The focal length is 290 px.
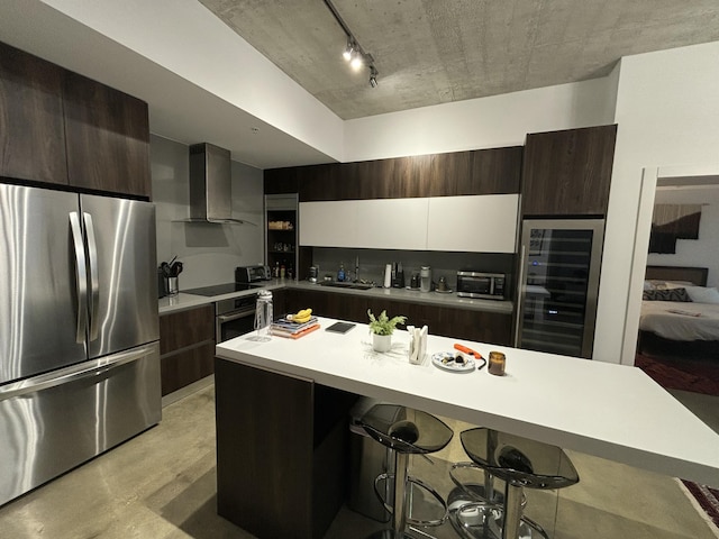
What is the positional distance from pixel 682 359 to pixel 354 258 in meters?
4.18

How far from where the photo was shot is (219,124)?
2.49 m

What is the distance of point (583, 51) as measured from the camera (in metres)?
2.23

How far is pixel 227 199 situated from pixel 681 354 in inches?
224

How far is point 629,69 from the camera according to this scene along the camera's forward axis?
230cm

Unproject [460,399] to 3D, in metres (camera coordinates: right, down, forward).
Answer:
(0.36, 0.47, 1.06)

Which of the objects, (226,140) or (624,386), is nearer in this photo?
(624,386)

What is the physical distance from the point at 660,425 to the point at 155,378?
2848mm

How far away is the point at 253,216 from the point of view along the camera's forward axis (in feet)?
13.3

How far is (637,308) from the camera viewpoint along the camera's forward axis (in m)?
2.41

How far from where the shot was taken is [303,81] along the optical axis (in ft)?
8.95

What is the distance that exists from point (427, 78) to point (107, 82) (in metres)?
2.40

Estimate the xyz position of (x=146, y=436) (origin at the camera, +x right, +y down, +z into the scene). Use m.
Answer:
(-1.57, 1.23, 2.16)

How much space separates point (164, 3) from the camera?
1626mm

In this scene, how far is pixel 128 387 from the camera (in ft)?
6.75

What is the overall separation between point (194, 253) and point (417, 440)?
3.07 meters

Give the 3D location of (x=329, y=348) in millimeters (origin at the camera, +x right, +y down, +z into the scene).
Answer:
(-154, 410, 1511)

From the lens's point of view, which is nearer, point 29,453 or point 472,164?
point 29,453

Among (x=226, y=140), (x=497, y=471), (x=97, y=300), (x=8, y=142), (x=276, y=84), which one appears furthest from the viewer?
(x=226, y=140)

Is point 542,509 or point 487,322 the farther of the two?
point 487,322

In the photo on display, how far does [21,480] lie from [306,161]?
11.4 feet

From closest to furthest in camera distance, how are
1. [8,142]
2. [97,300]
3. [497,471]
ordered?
[497,471] → [8,142] → [97,300]

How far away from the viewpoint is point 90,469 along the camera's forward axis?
1831 millimetres
